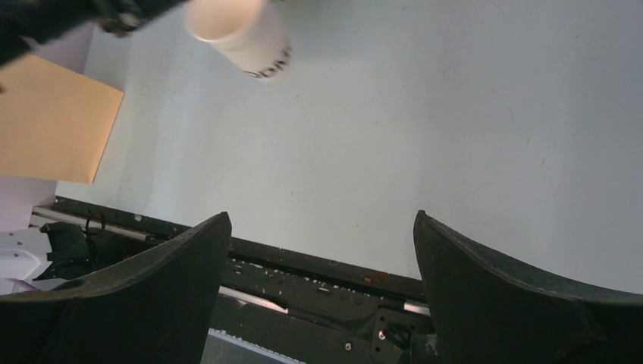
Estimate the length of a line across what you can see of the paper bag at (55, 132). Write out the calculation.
Physical size ≈ 21.2 cm
Endpoints: (51, 179), (63, 67)
Size in the image = √((63 − 51)² + (179 − 67)²) = 113 px
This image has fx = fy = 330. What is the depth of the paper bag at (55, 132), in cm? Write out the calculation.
Distance from the camera = focal length × physical size ÷ size in the image = 330 × 21.2 ÷ 113 = 61.9 cm
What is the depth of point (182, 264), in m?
0.098
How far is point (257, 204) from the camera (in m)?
0.542
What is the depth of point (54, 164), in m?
0.624
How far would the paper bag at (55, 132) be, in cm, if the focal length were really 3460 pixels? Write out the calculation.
Distance from the camera = focal length × physical size ÷ size in the image = 3460 × 21.2 ÷ 113 = 649.1 cm
